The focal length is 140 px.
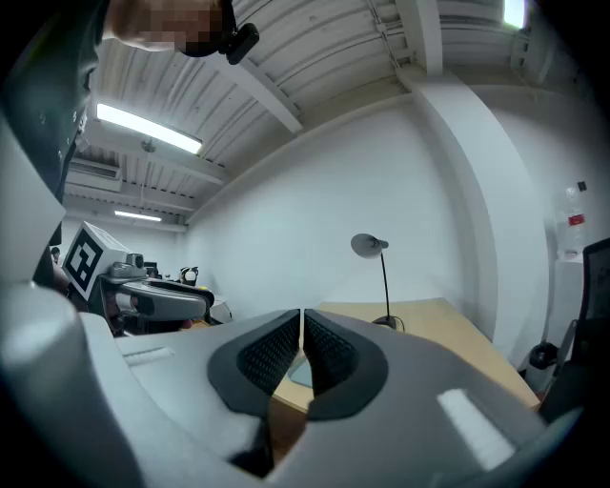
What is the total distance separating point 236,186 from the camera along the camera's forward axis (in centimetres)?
212.6

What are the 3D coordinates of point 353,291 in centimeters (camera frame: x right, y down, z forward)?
(42.2, 43.4, 117.9)

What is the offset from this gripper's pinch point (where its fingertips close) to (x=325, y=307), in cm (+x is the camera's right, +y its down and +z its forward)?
(18.6, 51.1, 105.1)

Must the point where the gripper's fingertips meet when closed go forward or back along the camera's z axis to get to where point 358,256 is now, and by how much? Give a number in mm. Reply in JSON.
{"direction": "forward", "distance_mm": 1073}

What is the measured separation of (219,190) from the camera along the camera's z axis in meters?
2.280

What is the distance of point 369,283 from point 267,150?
6.478 feet

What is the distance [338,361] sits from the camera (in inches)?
2.47

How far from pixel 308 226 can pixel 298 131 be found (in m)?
1.159

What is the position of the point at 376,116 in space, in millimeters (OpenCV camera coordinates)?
(732, -1259, 1094)

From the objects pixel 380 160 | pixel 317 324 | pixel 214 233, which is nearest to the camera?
pixel 317 324

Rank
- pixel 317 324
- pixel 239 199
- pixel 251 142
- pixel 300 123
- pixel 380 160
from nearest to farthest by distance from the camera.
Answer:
1. pixel 317 324
2. pixel 380 160
3. pixel 300 123
4. pixel 251 142
5. pixel 239 199

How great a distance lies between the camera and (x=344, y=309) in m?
1.059

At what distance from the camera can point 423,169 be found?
2.989 ft

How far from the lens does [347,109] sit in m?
1.173

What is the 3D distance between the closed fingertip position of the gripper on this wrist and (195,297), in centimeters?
11.6

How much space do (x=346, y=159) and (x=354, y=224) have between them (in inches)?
25.52

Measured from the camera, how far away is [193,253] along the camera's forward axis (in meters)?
2.932

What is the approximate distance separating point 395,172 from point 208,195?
3141 mm

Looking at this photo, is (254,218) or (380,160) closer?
(380,160)

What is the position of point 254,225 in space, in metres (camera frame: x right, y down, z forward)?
(-0.673, -0.211, 1.857)

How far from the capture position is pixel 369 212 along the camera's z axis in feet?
3.779

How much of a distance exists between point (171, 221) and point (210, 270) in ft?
7.048

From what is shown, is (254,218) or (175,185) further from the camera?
(175,185)

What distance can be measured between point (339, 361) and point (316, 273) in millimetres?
1333

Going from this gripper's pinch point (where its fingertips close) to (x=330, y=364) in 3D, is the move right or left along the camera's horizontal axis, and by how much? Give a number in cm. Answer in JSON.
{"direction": "right", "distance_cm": 2.2}

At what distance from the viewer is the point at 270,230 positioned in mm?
1700

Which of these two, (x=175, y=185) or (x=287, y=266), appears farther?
(x=175, y=185)
